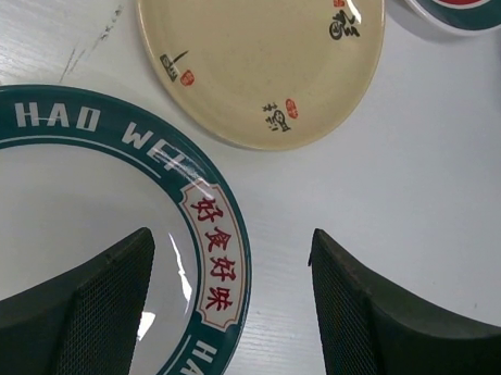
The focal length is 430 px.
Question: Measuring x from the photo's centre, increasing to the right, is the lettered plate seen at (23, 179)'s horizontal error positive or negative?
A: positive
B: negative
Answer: B

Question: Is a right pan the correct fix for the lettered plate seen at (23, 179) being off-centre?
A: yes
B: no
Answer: B

